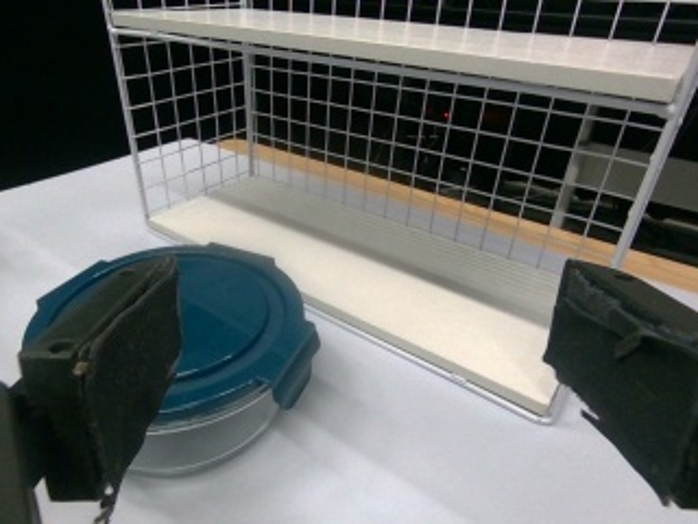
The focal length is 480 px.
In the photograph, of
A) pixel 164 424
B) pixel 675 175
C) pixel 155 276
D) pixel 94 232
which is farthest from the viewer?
pixel 675 175

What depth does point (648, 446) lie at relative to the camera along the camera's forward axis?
0.074 meters

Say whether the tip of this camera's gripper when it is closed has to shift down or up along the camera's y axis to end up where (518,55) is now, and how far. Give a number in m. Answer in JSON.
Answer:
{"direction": "up", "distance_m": 0.109}

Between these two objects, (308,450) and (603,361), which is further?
(308,450)

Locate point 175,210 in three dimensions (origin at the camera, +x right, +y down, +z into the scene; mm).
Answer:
(-180, -53, 481)

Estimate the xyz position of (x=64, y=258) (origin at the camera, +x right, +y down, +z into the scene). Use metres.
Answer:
(-0.261, -0.003, 0.417)

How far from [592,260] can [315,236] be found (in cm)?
26.8

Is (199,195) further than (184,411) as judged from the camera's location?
Yes

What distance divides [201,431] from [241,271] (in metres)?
0.103

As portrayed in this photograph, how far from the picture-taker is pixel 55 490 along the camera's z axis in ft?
0.212

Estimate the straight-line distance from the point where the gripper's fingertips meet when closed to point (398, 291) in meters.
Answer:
0.271

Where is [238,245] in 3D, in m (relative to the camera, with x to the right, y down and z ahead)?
(-0.101, -0.015, 0.429)

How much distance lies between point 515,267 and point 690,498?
1.205ft

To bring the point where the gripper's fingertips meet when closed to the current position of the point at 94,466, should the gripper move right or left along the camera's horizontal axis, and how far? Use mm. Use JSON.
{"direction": "left", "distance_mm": 37}

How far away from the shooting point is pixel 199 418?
8.27 inches

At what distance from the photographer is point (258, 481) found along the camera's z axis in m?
0.248

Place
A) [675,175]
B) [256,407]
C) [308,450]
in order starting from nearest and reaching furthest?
[256,407] < [308,450] < [675,175]

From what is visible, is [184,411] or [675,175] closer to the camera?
[184,411]

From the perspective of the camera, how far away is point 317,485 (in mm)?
248

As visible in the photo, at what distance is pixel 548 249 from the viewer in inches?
18.52

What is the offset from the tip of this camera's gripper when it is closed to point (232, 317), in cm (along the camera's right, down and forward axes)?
(-6.5, 2.4, 14.1)

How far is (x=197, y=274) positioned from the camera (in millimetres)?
288

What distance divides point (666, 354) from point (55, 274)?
44.3cm

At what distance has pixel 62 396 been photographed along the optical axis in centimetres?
6.0

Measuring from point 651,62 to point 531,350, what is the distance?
0.602 feet

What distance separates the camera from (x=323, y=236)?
450mm

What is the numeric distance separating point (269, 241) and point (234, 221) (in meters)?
0.052
